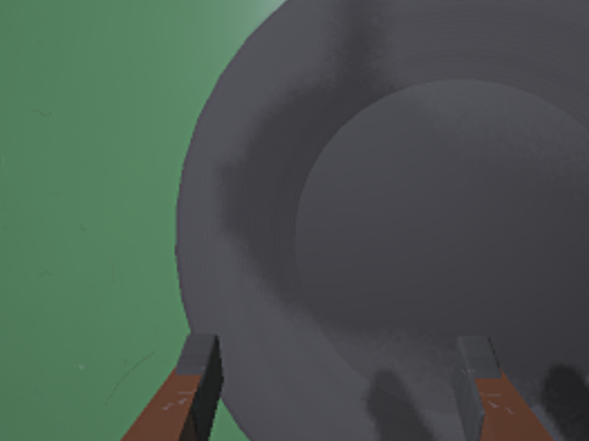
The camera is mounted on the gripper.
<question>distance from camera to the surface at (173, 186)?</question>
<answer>0.259m</answer>
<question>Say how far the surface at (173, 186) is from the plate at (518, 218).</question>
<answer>0.156m</answer>
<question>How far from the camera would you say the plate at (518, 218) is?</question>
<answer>0.195m</answer>
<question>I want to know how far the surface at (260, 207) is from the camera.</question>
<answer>0.231m</answer>
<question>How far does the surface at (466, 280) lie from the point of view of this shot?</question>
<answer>0.205m</answer>
